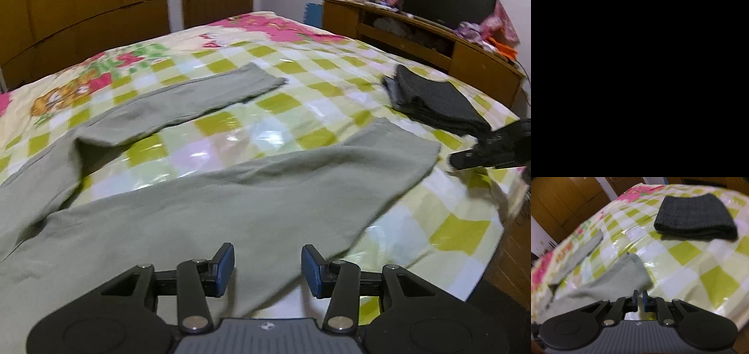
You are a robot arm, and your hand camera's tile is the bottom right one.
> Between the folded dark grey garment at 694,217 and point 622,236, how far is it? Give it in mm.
Approx. 260 mm.
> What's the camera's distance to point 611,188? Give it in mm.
Approx. 2111 mm.
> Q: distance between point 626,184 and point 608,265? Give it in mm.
Approx. 3010 mm.
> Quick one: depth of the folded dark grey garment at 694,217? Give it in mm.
Approx. 221 mm.
